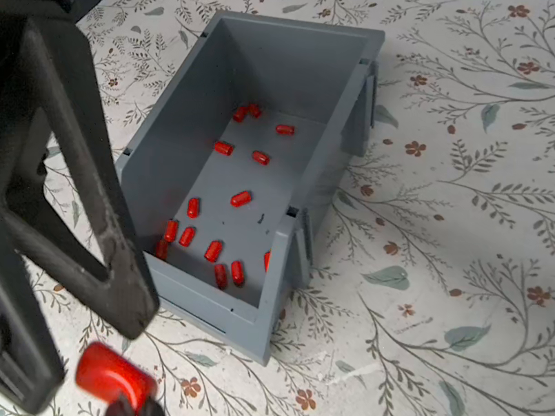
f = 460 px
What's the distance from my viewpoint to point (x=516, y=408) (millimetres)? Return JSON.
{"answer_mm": 377}
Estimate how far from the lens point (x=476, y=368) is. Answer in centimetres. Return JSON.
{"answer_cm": 39.1}
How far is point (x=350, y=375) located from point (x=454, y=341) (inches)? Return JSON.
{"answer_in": 3.0}
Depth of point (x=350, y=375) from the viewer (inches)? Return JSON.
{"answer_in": 15.3}
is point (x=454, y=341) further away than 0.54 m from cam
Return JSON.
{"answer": false}
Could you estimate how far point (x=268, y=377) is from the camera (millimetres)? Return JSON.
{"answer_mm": 390}
